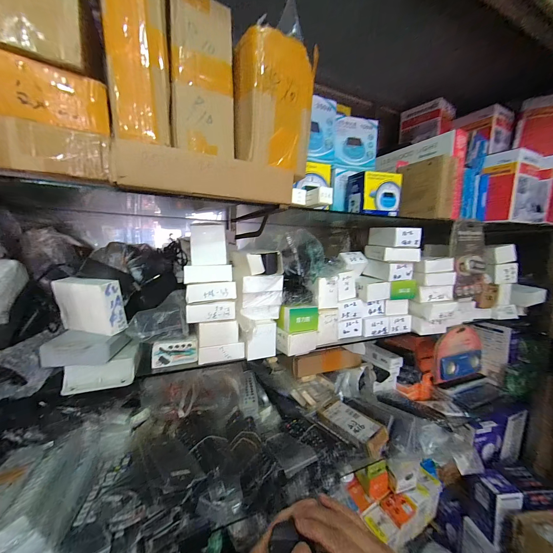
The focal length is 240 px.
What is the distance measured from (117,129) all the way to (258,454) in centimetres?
56.9

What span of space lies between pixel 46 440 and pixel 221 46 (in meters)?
0.723

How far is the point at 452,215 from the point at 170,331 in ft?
2.180

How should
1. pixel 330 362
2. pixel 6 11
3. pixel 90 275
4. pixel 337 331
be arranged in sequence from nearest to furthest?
pixel 6 11, pixel 90 275, pixel 337 331, pixel 330 362

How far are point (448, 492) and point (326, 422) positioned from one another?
2.311ft

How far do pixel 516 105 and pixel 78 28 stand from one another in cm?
105.9

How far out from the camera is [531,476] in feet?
2.483

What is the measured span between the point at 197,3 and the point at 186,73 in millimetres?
100

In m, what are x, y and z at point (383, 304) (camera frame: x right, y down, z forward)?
(0.253, 0.066, 0.576)

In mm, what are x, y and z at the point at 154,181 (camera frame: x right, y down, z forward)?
(-155, -121, 311)

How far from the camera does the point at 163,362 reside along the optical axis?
396 millimetres

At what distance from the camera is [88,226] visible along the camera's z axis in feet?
2.393

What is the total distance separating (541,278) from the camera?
830mm

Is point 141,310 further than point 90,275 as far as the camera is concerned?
Yes

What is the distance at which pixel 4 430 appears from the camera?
1.357ft

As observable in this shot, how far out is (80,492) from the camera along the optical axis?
15.16 inches

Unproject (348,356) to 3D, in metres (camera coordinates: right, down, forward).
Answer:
(0.211, 0.235, 0.721)

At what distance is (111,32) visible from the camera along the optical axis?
300mm

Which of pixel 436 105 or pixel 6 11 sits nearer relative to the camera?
pixel 6 11

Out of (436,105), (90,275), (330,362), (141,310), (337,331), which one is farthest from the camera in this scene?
(436,105)

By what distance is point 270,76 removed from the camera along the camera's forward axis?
0.364 meters

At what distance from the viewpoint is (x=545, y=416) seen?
77.2 centimetres

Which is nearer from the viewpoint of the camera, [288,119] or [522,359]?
[288,119]
